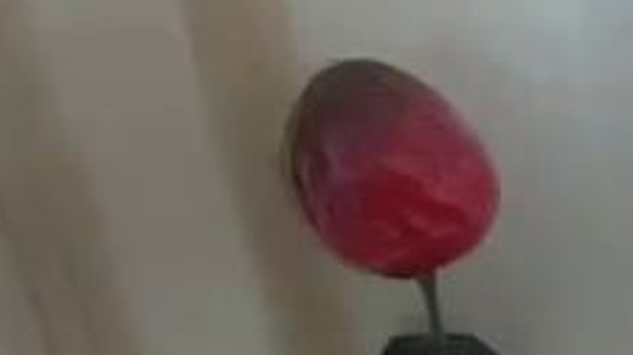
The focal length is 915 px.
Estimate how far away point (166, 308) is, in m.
0.107
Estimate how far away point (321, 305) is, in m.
0.106
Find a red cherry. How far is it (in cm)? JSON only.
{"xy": [397, 170], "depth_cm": 8.9}
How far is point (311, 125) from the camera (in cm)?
9.3
